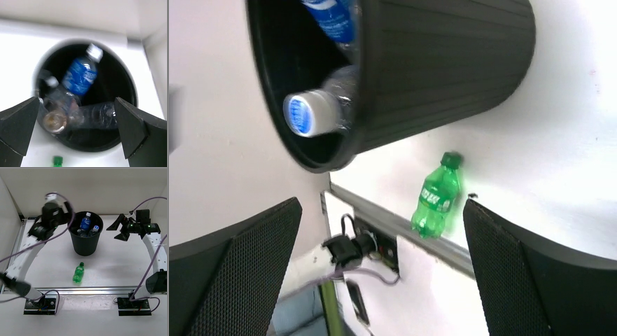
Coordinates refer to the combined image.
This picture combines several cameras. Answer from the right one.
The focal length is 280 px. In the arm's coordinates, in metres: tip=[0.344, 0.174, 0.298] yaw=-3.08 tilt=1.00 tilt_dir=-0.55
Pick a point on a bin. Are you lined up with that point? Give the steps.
Bin: pixel (449, 63)
Spot straight below the gripper: (581, 131)
Gap right in the image ≈ -0.052 m
Gap up in the image ≈ 0.070 m
Image right, in the arm's axes = (cos(yaw), sin(yaw)) = (cos(-3.08), sin(-3.08)) = (-0.998, -0.062)
Image up, in the arm's axes = (-sin(yaw), cos(yaw)) = (0.062, -0.998)
Move = gap right × image right + gap up × image up = -0.052 × (-0.998, -0.062) + 0.070 × (0.062, -0.998) = (0.056, -0.067) m
Goal = tip + move = (0.344, 0.174) + (0.056, -0.067) = (0.400, 0.107) m
Length of the move = √(0.056² + (-0.067)²) = 0.087 m
Lined up (within 0.02 m)? 0.087 ≥ 0.02, so no
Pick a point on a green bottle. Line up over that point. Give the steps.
Green bottle: pixel (435, 199)
Spot straight below the gripper: (581, 131)
Gap right in the image ≈ -0.169 m
Gap up in the image ≈ -0.142 m
Image right, in the arm's axes = (cos(yaw), sin(yaw)) = (cos(-3.08), sin(-3.08)) = (-0.998, -0.062)
Image up, in the arm's axes = (-sin(yaw), cos(yaw)) = (0.062, -0.998)
Move = gap right × image right + gap up × image up = -0.169 × (-0.998, -0.062) + (-0.142) × (0.062, -0.998) = (0.160, 0.152) m
Goal = tip + move = (0.344, 0.174) + (0.160, 0.152) = (0.504, 0.326) m
Length of the move = √(0.160² + 0.152²) = 0.221 m
Lined up to begin with (within 0.02 m)? 0.221 ≥ 0.02, so no
